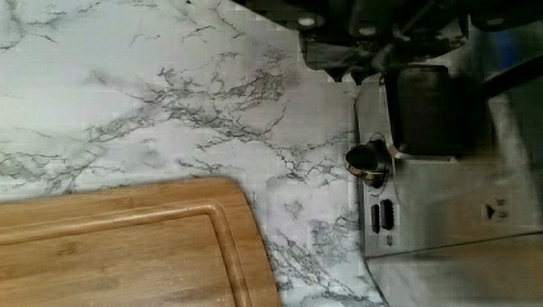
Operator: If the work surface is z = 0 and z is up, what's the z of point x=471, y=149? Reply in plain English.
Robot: It's 5.4 in up.
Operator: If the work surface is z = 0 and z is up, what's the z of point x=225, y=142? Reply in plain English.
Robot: It's 0.0 in up.
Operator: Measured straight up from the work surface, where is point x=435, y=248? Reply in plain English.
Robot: It's 4.1 in up.
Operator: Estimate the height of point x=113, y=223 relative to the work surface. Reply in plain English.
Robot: Its height is 0.8 in.
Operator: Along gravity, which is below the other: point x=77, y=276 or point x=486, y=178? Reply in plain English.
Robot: It's point x=77, y=276.
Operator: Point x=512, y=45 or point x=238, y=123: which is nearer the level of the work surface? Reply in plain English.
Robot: It's point x=238, y=123.
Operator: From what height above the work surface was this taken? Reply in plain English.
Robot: It's 10.5 in up.
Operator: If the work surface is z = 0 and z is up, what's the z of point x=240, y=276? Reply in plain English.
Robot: Its height is 0.7 in.
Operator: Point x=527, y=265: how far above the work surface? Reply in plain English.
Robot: It's 5.8 in up.
